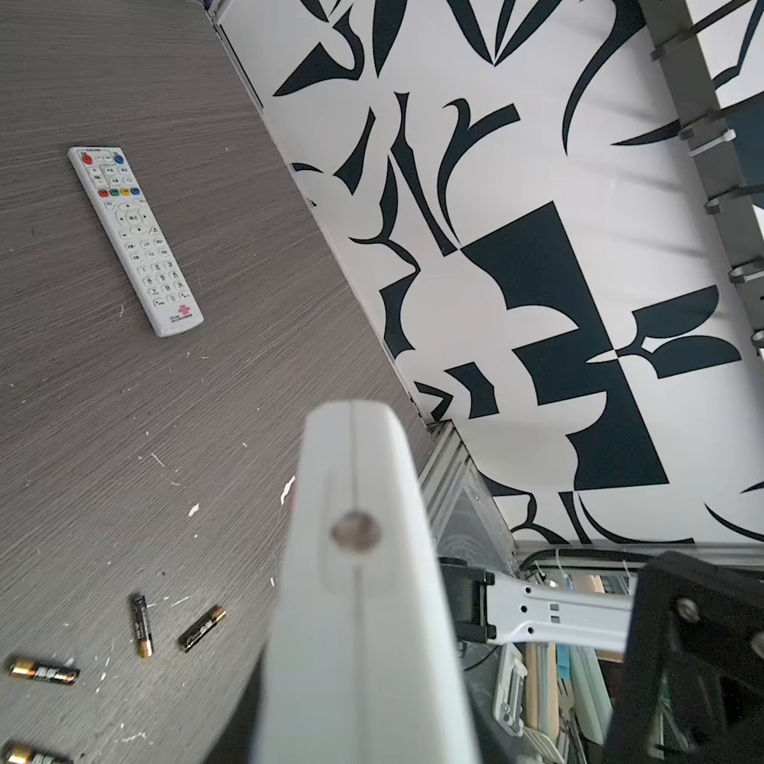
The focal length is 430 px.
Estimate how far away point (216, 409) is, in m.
0.456
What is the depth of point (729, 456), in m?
0.573
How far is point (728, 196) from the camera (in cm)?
43.0
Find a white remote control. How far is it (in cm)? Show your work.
Location: (106, 176)
Opposite edges: (113, 246), (158, 225)
Span in the image = √((158 − 113)² + (246 − 225)²) = 50 px
Actual span ≈ 4.9 cm
Distance = focal length × actual span / span in the image = 430 × 4.9 / 50 = 42.1 cm
